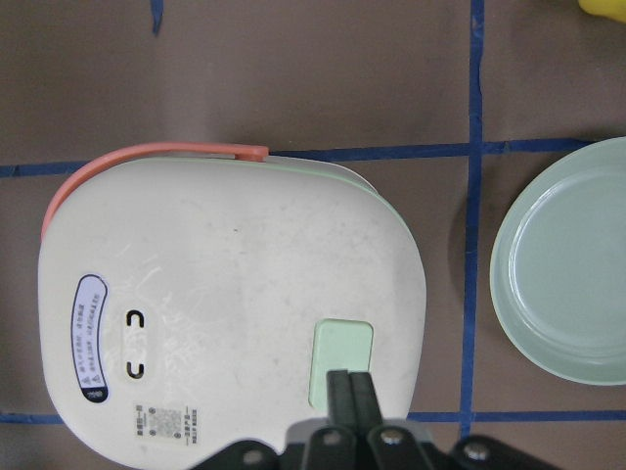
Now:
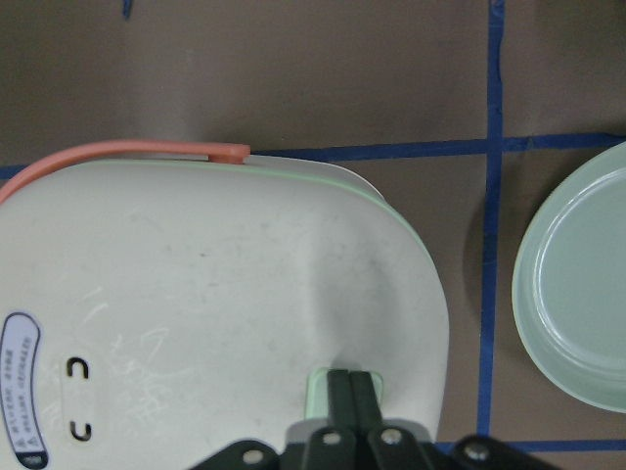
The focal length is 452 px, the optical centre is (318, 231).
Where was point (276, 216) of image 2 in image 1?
[292, 201]
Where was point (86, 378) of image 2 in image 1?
[142, 326]
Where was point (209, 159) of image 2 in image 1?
[236, 157]
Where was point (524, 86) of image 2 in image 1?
[501, 97]
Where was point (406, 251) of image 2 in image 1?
[392, 229]
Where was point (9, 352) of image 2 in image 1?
[81, 306]
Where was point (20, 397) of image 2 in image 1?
[88, 342]
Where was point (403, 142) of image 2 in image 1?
[396, 145]
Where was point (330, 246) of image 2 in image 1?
[333, 224]
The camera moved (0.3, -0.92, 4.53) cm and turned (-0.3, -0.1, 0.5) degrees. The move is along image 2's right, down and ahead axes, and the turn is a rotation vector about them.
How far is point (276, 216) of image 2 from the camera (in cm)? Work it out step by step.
Same point in image 1: (292, 201)
Lens distortion: small
Without the rotation = (292, 201) rotated by (0.3, 0.1, -0.5) degrees = (293, 199)
Parallax in x = 293 − 276 = 17 px
Pixels from centre = 293 − 318 = -25 px
Depth = (focal length × move right − pixels from centre × move ahead) / parallax = (452 × 0.3 − (-25) × 4.53) / 17 = (135.6 − (-113.25)) / 17 = 248.85 / 17 = 14.6 cm
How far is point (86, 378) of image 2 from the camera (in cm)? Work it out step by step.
Same point in image 1: (142, 326)
Lens distortion: small
Without the rotation = (142, 326) rotated by (0.3, 0.1, -0.5) degrees = (144, 325)
Parallax in x = 144 − 86 = 58 px
Pixels from centre = 144 − 318 = -174 px
Depth = (focal length × move right − pixels from centre × move ahead) / parallax = (452 × 0.3 − (-174) × 4.53) / 58 = (135.6 − (-788.22)) / 58 = 923.82 / 58 = 15.9 cm
